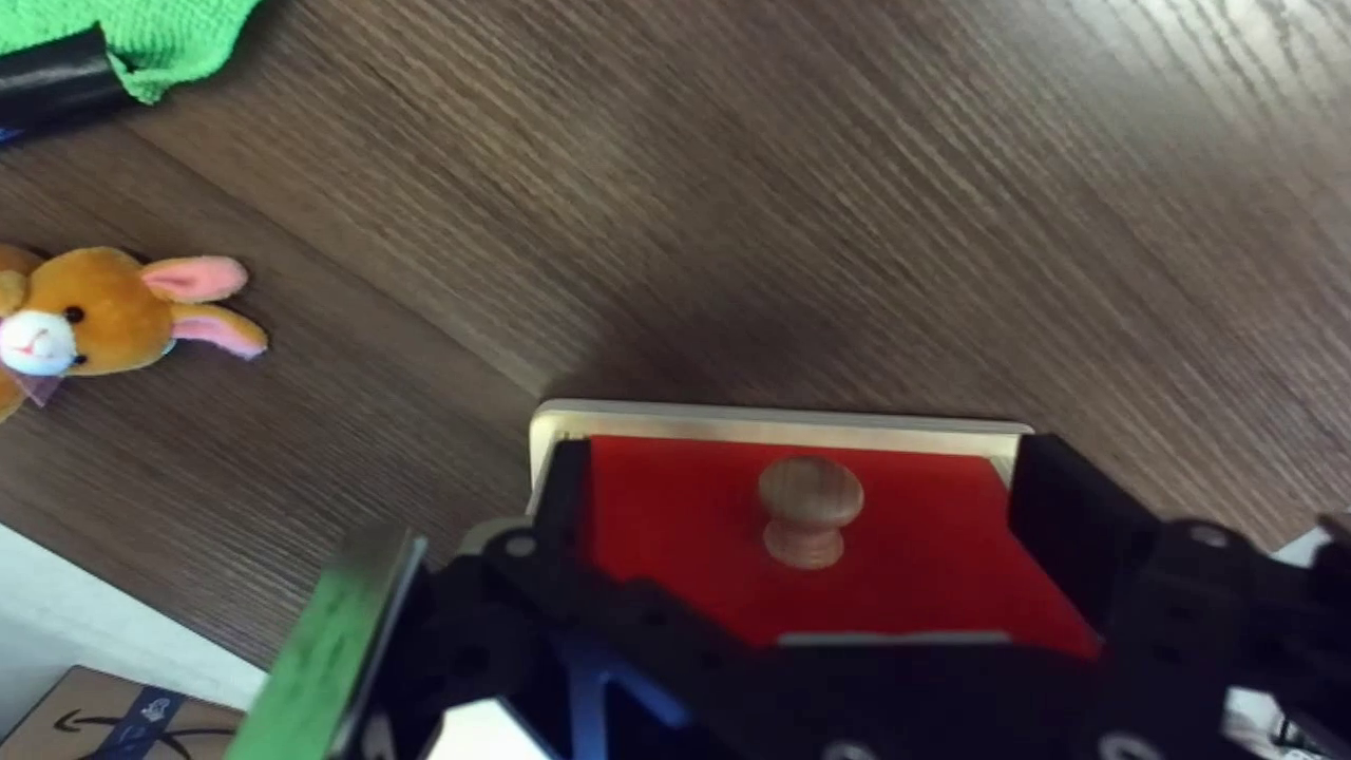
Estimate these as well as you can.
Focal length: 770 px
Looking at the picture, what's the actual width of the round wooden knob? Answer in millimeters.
about 19 millimeters
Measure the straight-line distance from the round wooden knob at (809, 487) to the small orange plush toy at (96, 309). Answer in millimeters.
about 188 millimeters
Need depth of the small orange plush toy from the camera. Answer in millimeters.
about 203 millimeters
